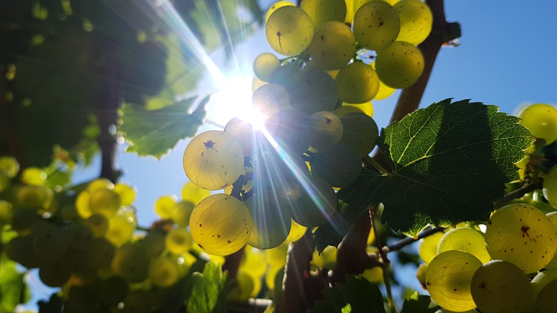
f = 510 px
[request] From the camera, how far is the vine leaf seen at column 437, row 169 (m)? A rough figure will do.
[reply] The camera is 0.15 m from the vine leaf seen at column 437, row 169.
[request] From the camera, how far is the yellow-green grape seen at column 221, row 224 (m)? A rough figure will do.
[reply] The camera is 0.13 m from the yellow-green grape seen at column 221, row 224.
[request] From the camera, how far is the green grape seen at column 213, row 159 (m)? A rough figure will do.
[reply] The camera is 0.13 m from the green grape seen at column 213, row 159.
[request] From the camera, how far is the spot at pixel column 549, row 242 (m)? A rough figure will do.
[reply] The camera is 0.13 m from the spot at pixel column 549, row 242.
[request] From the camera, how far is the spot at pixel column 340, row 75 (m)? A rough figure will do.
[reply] The camera is 0.17 m from the spot at pixel column 340, row 75.
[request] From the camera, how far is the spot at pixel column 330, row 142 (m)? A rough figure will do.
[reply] The camera is 0.14 m from the spot at pixel column 330, row 142.
